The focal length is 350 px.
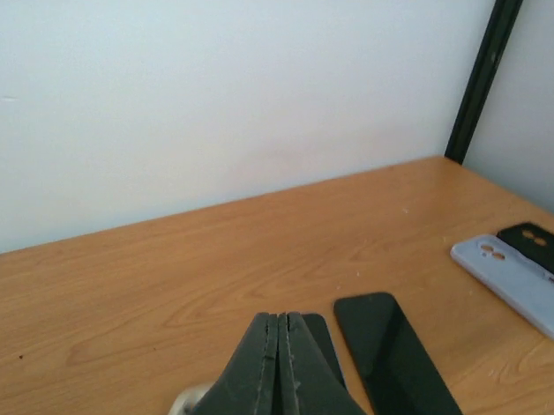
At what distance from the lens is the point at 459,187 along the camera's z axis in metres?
0.61

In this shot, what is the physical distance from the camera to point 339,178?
0.63 meters

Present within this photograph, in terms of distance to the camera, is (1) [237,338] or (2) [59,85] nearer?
(1) [237,338]

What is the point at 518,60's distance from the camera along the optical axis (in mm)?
593

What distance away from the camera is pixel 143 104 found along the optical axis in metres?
0.43

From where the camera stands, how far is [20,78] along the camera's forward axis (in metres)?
0.36

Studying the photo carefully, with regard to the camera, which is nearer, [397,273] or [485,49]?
[397,273]

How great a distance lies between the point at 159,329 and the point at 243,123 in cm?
29.9

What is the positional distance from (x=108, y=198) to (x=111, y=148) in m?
0.08

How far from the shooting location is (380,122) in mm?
617

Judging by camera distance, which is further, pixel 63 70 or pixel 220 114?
pixel 220 114

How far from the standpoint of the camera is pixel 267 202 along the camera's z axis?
56.0 centimetres

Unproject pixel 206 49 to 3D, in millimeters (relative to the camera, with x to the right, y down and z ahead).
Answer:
(-87, -196, 426)

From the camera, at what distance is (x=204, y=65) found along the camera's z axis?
0.43 m

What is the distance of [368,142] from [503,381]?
42.0 cm

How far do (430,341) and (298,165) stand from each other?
1.110 ft

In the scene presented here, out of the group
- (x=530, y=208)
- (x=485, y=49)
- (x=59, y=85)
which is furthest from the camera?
(x=485, y=49)

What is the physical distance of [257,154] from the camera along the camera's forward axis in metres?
0.54

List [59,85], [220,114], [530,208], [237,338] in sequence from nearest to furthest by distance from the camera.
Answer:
[237,338] < [59,85] < [220,114] < [530,208]

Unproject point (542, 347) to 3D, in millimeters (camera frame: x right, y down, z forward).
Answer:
(268, 142, 349)

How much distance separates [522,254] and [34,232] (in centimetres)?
65.2

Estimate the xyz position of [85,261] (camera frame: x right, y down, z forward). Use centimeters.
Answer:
(-24.7, 6.9, 43.8)

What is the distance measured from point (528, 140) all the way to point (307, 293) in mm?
503
